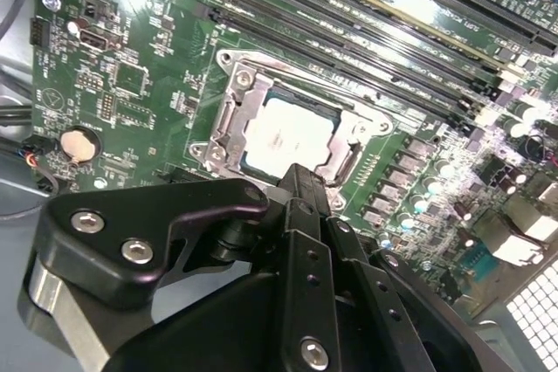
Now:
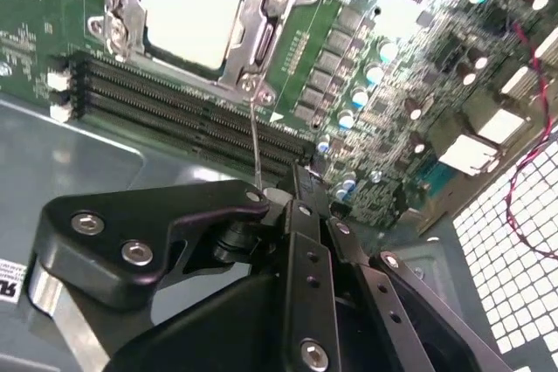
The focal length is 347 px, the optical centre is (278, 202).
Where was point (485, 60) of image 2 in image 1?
[524, 177]
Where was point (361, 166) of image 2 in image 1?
[414, 257]
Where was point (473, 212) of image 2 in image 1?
[527, 299]
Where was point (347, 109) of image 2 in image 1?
[406, 212]
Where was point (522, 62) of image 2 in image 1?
[552, 178]
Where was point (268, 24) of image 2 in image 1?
[350, 149]
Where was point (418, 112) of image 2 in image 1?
[469, 215]
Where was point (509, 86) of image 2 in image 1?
[544, 196]
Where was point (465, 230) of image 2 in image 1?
[521, 316]
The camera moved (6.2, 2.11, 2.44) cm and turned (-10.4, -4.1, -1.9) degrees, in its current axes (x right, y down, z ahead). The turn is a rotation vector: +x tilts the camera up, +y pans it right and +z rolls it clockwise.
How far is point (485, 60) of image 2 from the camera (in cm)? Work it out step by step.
Match in image 1: (524, 177)
Lens distortion: small
Without the rotation = (524, 177) rotated by (10.4, 4.1, 1.9) degrees = (573, 118)
Disparity in x = 573 - 485 = 88 px
Pixels from centre = 573 - 278 = 295 px
Depth = (focal length * move right - pixels from centre * move ahead) / disparity = (347 * 6.2 - 295 * 2.44) / 88 = (2151.4 - 719.8) / 88 = 1431.6 / 88 = 16.3 cm
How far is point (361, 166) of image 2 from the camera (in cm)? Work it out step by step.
Match in image 1: (414, 257)
Lens distortion: small
Without the rotation = (414, 257) rotated by (10.4, 4.1, 1.9) degrees = (441, 199)
Disparity in x = 441 - 361 = 80 px
Pixels from centre = 441 - 278 = 163 px
Depth = (focal length * move right - pixels from centre * move ahead) / disparity = (347 * 6.2 - 163 * 2.44) / 80 = (2151.4 - 397.72) / 80 = 1753.68 / 80 = 21.9 cm
